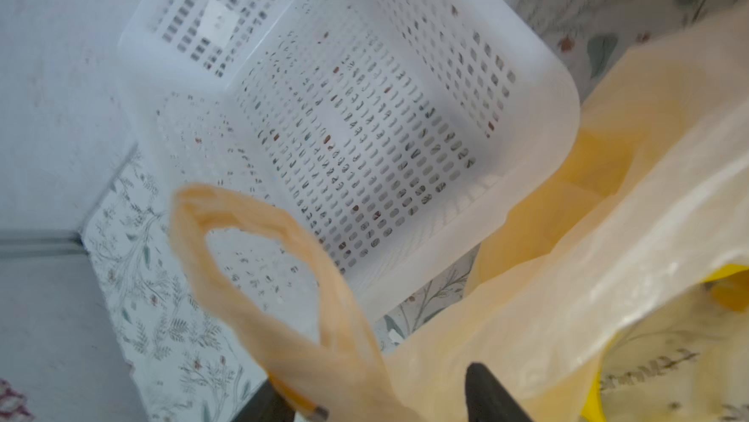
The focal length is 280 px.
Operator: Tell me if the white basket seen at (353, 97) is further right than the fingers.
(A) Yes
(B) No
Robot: (B)
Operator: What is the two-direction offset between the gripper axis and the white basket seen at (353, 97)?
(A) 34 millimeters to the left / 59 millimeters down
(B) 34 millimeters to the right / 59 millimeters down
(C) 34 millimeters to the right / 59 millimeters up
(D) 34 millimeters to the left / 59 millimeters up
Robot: (D)
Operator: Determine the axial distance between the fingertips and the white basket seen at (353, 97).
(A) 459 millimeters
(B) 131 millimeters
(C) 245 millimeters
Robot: (C)
